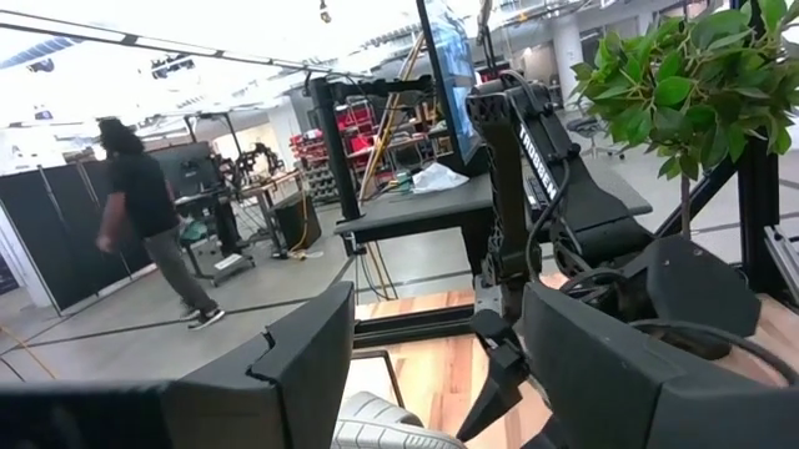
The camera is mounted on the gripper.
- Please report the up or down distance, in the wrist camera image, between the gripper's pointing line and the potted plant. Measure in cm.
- The potted plant is 5.2 centimetres up.
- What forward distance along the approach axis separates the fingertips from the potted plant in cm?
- About 32.9 centimetres, forward only.
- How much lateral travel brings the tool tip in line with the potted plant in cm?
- Close to 27.5 centimetres right.
